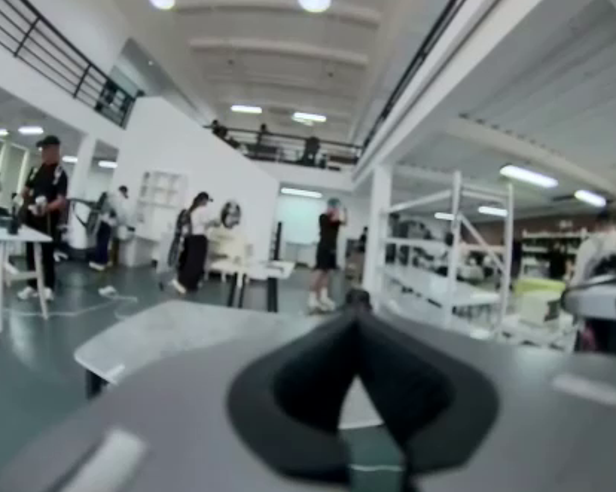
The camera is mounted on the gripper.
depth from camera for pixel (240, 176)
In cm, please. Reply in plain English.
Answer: Along the camera's viewing axis, pixel (240, 176) is 424 centimeters out.
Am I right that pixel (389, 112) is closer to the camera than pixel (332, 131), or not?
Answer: yes
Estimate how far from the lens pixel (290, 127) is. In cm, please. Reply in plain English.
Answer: In camera coordinates, pixel (290, 127) has a depth of 837 centimeters.
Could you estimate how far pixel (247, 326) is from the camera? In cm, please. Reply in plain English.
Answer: Relative to the camera, pixel (247, 326) sits at a depth of 95 centimeters.
